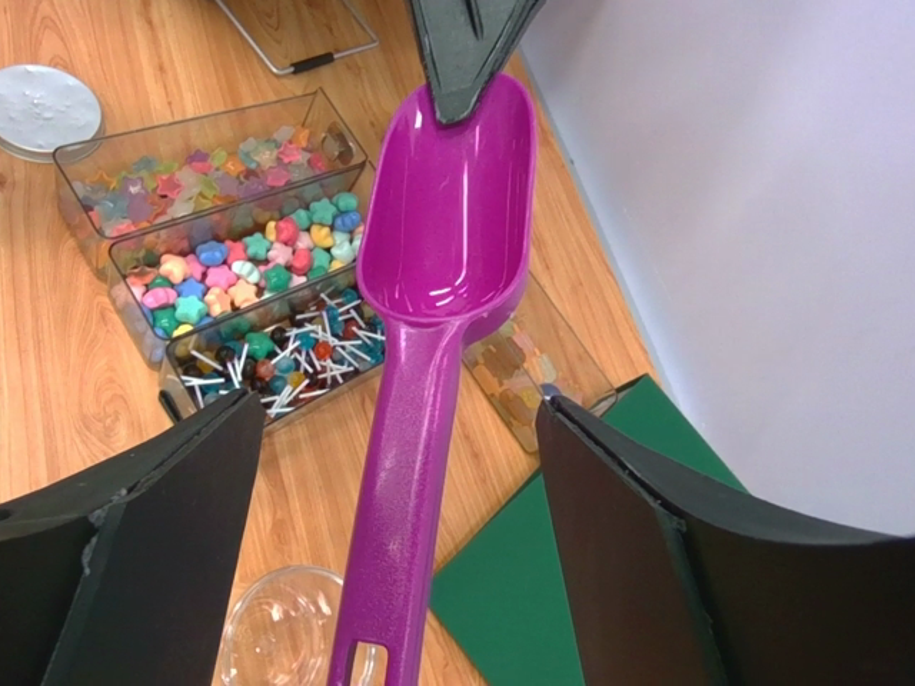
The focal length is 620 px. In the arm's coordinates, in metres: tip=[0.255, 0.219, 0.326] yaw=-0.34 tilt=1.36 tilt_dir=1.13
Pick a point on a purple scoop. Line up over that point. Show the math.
Purple scoop: at (443, 263)
Going straight down, the gripper lands at: (186, 556)
Offset right in the picture ≈ 0.035 m
Offset up in the picture ≈ 0.073 m
Picture right, in the arm's axes = (cos(yaw), sin(yaw)) = (cos(-0.34), sin(-0.34)) = (0.943, -0.333)
Picture up, in the arm's axes = (-sin(yaw), cos(yaw)) = (0.333, 0.943)
Move = offset right × picture right + offset up × picture up = 0.035 × (0.943, -0.333) + 0.073 × (0.333, 0.943) = (0.057, 0.057) m
Goal = tip + move = (0.255, 0.219) + (0.057, 0.057) = (0.312, 0.276) m
Length of the move = √(0.057² + 0.057²) = 0.081 m
Lined up to begin with (within 0.02 m)? 0.081 ≥ 0.02, so no
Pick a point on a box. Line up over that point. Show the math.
Box: at (122, 172)
Going straight down, the gripper lands at: (186, 556)
Offset right in the picture ≈ -0.092 m
Offset up in the picture ≈ 0.273 m
Picture right, in the arm's axes = (cos(yaw), sin(yaw)) = (cos(-0.34), sin(-0.34)) = (0.943, -0.333)
Picture up, in the arm's axes = (-sin(yaw), cos(yaw)) = (0.333, 0.943)
Move = offset right × picture right + offset up × picture up = -0.092 × (0.943, -0.333) + 0.273 × (0.333, 0.943) = (0.004, 0.288) m
Goal = tip + move = (0.255, 0.219) + (0.004, 0.288) = (0.259, 0.507) m
Length of the move = √(0.004² + 0.288²) = 0.288 m
Lined up to begin with (within 0.02 m)? 0.288 ≥ 0.02, so no
